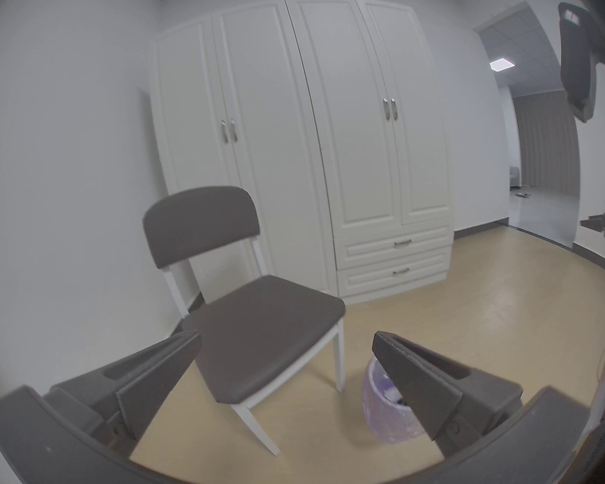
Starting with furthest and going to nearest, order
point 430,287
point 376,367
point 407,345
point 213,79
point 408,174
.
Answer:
1. point 430,287
2. point 408,174
3. point 213,79
4. point 376,367
5. point 407,345

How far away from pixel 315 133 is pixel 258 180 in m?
0.348

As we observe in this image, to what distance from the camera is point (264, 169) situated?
2.764 feet

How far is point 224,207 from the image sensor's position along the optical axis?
0.600 metres

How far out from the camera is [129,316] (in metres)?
0.633

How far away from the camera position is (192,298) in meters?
1.213

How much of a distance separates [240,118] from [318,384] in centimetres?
120.7

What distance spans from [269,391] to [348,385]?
46.5 cm

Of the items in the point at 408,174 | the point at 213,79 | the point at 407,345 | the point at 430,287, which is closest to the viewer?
the point at 407,345

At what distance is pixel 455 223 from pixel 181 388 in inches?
97.40

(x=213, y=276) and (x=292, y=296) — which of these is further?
(x=213, y=276)

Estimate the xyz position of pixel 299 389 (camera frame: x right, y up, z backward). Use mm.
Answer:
(-3, -597, -656)

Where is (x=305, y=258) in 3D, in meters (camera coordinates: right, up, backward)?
(0.019, -0.089, -1.003)

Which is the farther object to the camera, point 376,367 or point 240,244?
point 240,244

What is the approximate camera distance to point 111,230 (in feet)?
2.024

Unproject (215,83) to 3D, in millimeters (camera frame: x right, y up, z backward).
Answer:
(-395, 757, -679)

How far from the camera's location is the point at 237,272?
38.73 inches

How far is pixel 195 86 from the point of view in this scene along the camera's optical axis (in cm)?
66.8

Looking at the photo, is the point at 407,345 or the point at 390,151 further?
the point at 390,151

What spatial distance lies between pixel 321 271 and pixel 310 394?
0.600 meters

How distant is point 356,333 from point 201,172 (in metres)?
1.115

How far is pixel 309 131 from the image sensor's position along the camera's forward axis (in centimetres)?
80.7

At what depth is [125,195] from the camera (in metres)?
0.714
